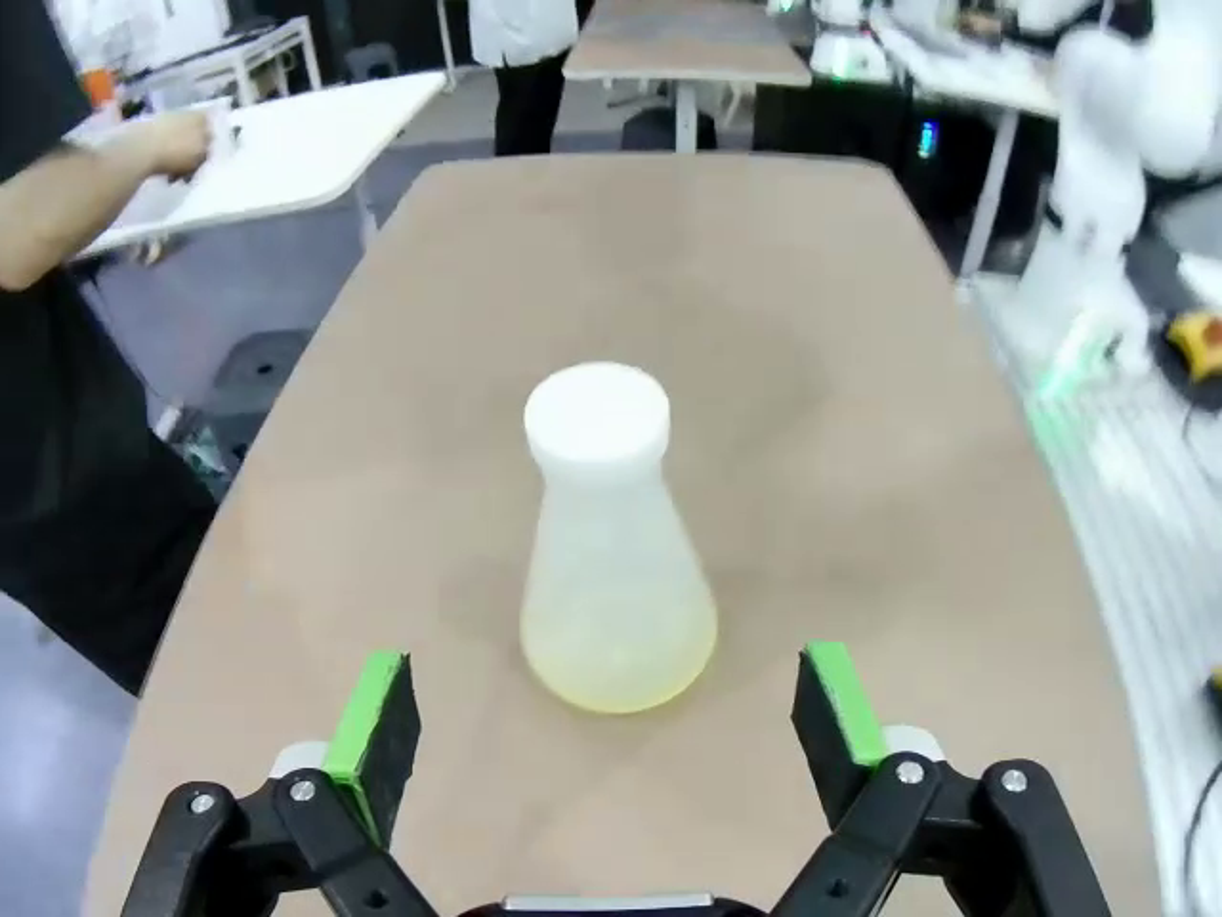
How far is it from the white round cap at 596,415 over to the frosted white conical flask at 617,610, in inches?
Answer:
~3.4 inches
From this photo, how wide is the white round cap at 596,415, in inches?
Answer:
~2.0 inches
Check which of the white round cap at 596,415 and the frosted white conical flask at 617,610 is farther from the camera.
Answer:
The frosted white conical flask
